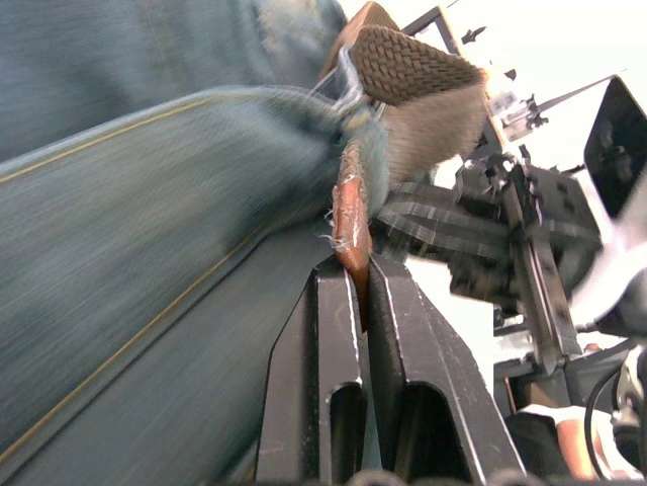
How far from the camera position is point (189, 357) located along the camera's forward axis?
0.104 meters

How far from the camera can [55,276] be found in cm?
8.4

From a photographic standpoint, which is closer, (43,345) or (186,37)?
(43,345)

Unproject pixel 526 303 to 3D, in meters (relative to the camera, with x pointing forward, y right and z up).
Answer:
(0.146, 0.074, -0.022)

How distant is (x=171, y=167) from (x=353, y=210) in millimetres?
50

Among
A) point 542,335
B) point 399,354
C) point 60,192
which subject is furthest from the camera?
point 542,335

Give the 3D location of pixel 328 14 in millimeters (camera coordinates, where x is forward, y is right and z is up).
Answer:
(278, 3, 158)

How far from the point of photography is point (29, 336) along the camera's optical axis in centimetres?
8.0

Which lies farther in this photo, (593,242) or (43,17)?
(593,242)

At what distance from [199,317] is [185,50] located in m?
0.094

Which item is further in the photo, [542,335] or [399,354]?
[542,335]

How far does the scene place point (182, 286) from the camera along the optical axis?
0.353 feet

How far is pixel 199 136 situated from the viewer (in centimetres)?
11.0

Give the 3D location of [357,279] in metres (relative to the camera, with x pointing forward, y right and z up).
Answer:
(0.085, 0.007, -0.008)

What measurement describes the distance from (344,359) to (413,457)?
2.0cm

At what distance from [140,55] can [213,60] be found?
37 millimetres

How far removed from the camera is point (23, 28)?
98 millimetres

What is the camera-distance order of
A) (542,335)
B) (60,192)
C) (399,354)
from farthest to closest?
(542,335)
(60,192)
(399,354)

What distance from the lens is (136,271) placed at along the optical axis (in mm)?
98

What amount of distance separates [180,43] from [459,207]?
0.401 feet

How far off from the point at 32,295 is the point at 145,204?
3.1 cm

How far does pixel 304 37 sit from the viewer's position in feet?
0.761

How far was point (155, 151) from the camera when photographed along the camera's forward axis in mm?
102
